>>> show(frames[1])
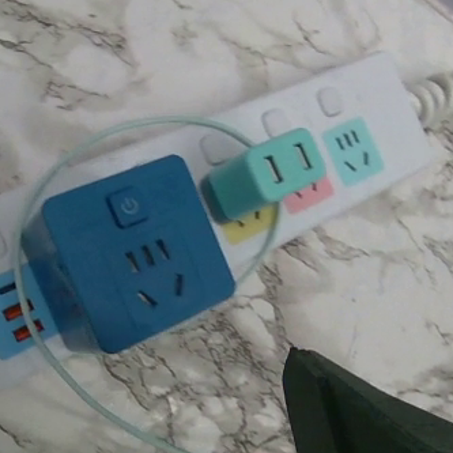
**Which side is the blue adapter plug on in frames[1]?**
left

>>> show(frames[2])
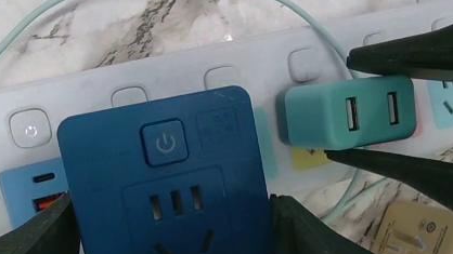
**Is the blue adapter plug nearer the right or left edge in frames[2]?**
right

